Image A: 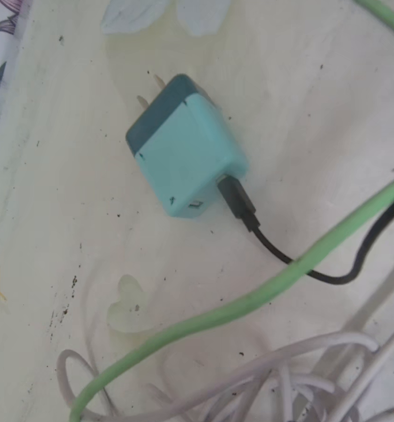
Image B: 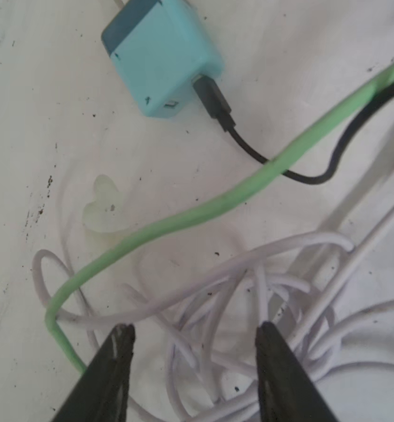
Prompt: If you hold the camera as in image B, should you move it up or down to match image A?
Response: up

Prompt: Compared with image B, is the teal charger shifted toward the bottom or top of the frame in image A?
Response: bottom

